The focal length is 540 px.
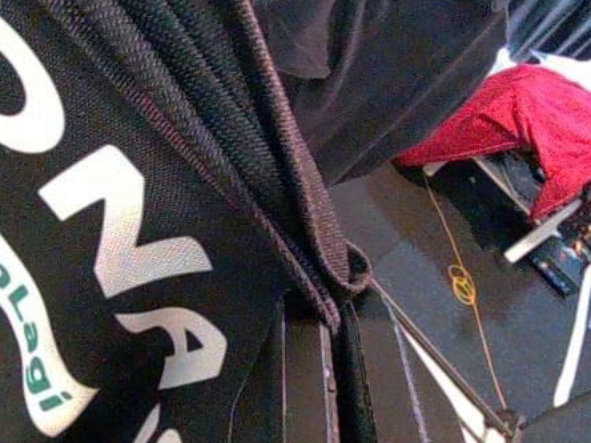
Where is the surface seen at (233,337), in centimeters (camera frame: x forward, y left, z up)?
(11.1, 1.3, -2.4)

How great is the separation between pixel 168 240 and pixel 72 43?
0.054m

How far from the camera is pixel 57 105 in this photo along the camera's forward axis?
4.18 inches

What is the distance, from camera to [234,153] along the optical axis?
0.084m

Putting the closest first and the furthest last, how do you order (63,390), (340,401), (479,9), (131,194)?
(340,401)
(131,194)
(63,390)
(479,9)

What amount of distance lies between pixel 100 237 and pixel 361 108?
0.780m

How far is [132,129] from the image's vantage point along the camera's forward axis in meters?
0.092

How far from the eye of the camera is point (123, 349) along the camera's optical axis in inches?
5.96

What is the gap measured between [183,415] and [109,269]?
0.043 meters

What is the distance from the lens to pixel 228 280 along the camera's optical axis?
4.02 inches

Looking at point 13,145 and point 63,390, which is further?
point 63,390

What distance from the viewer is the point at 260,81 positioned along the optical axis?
0.261 ft

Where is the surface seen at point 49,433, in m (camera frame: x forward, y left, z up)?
(0.143, 0.067, -0.058)

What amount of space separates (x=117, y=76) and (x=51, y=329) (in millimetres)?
104

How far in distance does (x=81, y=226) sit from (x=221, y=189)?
0.207 ft

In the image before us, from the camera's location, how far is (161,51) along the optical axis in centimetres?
7.9

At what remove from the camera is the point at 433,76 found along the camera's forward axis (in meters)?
0.828

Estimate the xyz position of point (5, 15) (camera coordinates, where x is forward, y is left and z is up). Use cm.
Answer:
(9.6, 5.3, 3.8)

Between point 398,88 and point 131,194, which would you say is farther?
point 398,88

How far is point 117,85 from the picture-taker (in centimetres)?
8.4

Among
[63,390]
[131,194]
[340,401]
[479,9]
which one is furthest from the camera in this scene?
[479,9]

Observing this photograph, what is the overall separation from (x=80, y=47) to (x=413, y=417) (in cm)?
7.5

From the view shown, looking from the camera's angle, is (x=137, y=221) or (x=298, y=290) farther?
(x=137, y=221)
